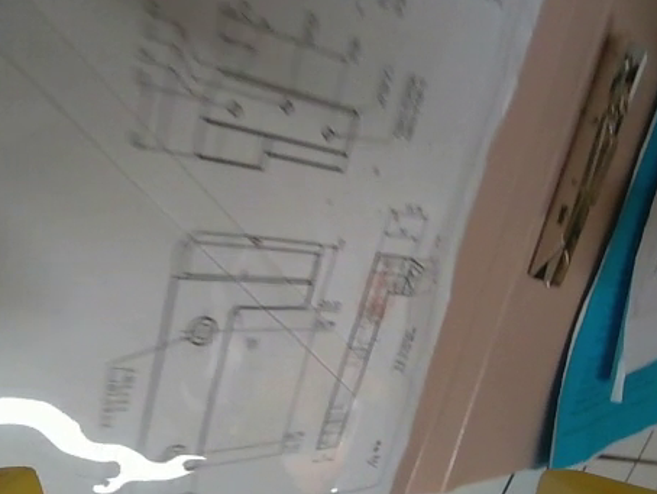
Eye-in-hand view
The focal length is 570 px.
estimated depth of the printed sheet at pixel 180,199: 13.5 centimeters
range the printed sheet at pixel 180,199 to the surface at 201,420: 6.6 centimeters
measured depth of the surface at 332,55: 15.1 centimeters
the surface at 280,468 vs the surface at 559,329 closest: the surface at 280,468
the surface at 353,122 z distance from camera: 16.3 centimeters
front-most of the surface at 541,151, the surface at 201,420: the surface at 201,420
